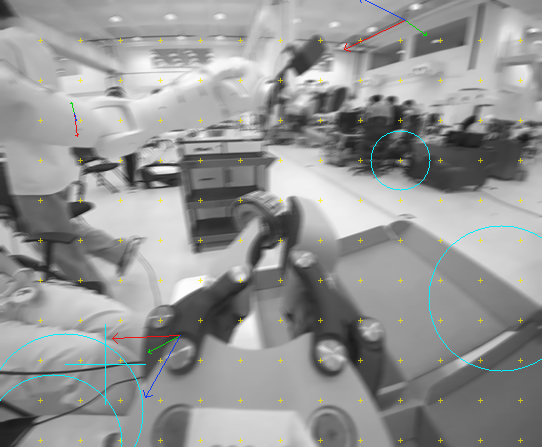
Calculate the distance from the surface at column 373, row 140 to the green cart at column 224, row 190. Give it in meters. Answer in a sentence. I'd say 2.68 metres.
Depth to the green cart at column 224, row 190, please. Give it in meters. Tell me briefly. Close to 1.76 metres.
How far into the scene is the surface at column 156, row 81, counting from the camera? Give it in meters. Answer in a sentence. The depth is 5.96 metres.
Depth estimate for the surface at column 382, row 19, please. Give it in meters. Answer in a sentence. The depth is 4.93 metres.
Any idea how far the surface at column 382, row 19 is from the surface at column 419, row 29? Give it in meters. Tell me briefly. 1.00 metres
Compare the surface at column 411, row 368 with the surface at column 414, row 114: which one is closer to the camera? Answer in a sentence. It looks like the surface at column 411, row 368 is nearer.
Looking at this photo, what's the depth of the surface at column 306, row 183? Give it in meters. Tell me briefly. Somewhere near 3.14 metres.
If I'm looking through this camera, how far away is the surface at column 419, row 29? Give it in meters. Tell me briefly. Around 4.75 metres.
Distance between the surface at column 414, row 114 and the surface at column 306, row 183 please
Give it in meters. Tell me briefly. About 2.11 metres, straight-line.
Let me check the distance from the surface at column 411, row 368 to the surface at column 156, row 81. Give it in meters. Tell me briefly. Approximately 7.93 metres.
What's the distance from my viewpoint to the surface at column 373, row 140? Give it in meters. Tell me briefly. Close to 3.17 metres.
